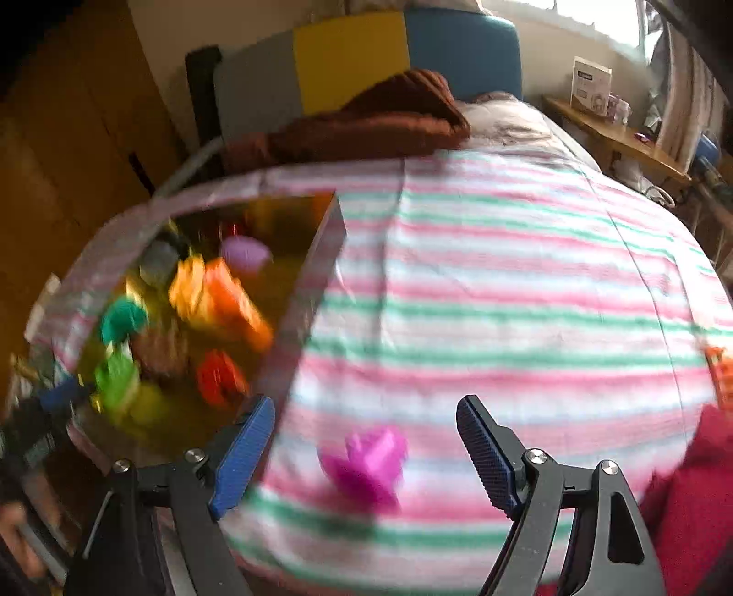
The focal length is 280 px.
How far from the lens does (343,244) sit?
0.957 feet

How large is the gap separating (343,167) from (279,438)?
0.39 meters

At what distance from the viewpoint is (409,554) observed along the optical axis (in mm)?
131

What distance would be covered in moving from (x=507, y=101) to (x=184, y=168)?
103.8cm

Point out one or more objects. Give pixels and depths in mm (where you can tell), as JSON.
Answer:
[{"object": "striped blanket", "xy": [504, 298], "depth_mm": 232}, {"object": "magenta funnel", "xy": [369, 463]}]

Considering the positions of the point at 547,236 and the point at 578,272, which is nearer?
the point at 578,272

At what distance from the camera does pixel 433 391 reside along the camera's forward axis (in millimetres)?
194

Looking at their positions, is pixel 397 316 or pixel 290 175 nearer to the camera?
pixel 397 316

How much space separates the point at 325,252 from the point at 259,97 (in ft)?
3.07

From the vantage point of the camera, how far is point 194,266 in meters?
0.27

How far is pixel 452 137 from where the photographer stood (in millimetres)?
336

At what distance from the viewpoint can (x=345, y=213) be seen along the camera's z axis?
32.9 cm

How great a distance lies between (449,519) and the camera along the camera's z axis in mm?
141

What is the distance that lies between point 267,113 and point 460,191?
0.86 m

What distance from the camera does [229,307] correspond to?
0.783 ft

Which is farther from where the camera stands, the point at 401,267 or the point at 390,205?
the point at 390,205

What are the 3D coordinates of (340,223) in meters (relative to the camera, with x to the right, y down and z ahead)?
(-0.025, -0.098, 0.273)

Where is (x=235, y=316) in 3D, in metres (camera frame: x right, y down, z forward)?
(-0.123, -0.005, 0.248)
